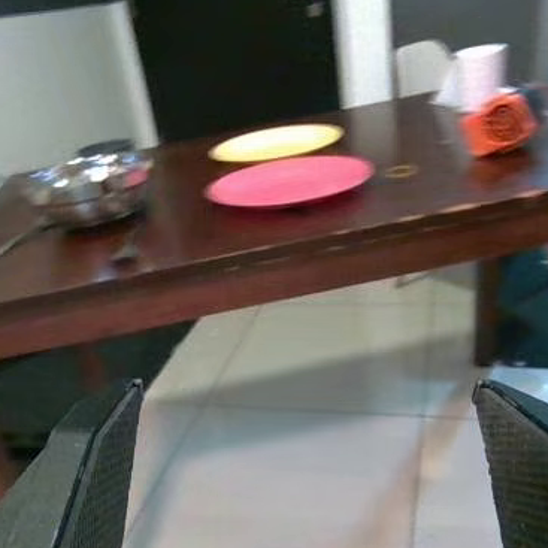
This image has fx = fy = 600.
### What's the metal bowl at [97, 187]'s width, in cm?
15.4

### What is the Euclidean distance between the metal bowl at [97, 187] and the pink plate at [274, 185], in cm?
22.7

